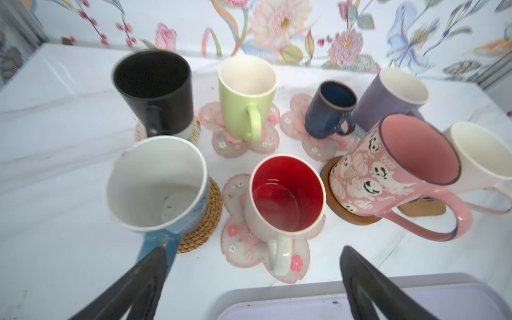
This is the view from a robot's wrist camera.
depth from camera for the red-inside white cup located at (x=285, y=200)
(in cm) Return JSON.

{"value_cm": 26.9}

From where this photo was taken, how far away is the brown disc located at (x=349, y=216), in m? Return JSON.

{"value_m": 0.267}

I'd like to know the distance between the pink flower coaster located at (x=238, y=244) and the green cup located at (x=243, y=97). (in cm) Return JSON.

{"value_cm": 17.8}

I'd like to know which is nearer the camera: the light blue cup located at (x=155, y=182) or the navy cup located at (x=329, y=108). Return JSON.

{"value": "light blue cup"}

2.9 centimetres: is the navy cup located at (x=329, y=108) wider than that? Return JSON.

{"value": true}

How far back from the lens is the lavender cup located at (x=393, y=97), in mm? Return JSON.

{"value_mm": 292}

